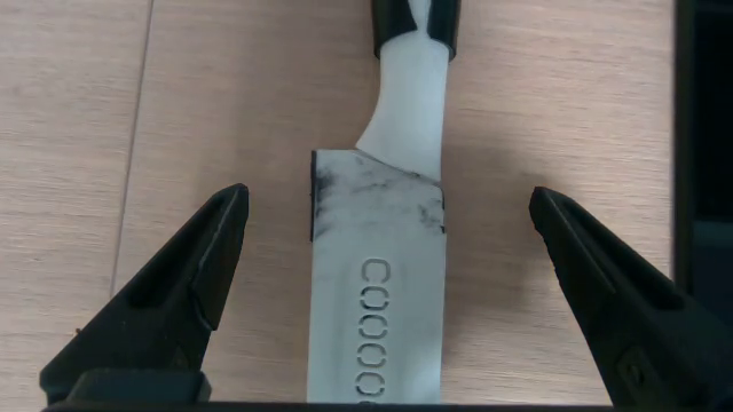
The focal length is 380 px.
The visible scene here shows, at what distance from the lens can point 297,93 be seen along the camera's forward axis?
0.502 ft

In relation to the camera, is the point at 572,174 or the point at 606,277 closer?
the point at 606,277

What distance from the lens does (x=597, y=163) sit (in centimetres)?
15.1

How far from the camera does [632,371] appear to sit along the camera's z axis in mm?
80

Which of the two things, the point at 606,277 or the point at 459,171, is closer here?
the point at 606,277

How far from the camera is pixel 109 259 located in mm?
142

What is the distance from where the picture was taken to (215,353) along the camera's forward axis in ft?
0.452

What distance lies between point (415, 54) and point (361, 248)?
0.229 feet

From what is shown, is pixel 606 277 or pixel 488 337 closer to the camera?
pixel 606 277

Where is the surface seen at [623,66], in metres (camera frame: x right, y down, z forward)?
(0.110, -0.060, 0.157)

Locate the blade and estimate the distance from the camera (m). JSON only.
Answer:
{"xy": [378, 285], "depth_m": 0.116}

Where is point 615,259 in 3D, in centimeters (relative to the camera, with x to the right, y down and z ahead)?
(6.3, 1.3, 9.3)

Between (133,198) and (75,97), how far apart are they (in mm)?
49

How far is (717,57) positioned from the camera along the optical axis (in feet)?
0.513

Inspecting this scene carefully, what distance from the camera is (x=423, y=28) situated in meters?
0.130

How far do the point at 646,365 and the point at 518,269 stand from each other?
0.227 ft

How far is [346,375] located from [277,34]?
13.5 cm

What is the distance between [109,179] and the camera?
146 mm
